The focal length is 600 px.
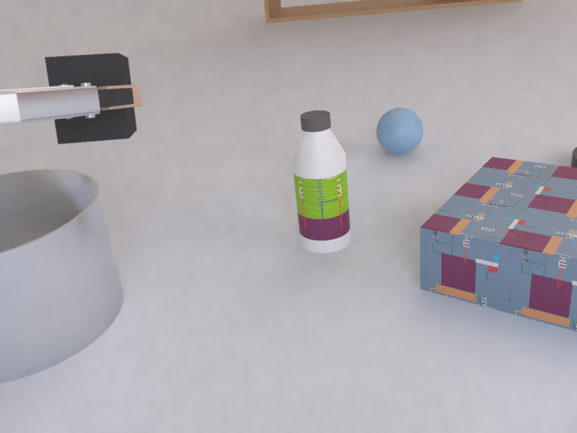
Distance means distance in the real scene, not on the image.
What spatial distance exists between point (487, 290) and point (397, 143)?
1.189ft

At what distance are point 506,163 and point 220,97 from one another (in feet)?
2.514

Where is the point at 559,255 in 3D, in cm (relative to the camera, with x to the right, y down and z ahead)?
(20.9, 3.0, 46.6)

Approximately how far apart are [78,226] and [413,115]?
0.509 meters

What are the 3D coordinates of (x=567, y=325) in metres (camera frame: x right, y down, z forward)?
(0.225, 0.088, 0.485)

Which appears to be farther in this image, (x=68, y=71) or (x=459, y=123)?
(x=459, y=123)

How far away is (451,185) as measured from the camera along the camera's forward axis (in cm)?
76.0

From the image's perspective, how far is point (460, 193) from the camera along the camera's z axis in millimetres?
583

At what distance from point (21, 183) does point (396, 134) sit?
48.1cm

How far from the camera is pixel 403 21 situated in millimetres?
1914

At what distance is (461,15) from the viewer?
1900 millimetres

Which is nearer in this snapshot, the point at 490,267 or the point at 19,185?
the point at 490,267

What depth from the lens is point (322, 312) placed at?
1.782 feet

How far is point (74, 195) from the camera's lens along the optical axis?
61.9cm

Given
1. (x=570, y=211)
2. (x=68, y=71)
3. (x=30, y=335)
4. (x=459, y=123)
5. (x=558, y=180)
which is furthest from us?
(x=459, y=123)

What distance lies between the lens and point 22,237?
0.649 m

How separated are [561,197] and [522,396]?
0.690 ft

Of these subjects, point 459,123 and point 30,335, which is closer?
point 30,335

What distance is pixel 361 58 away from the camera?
4.877ft

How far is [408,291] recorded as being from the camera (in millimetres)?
559

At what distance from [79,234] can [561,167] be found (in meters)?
0.471

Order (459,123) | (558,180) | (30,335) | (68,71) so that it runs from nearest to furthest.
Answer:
(68,71), (30,335), (558,180), (459,123)

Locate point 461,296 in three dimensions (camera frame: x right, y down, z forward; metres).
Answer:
(0.154, 0.071, 0.535)
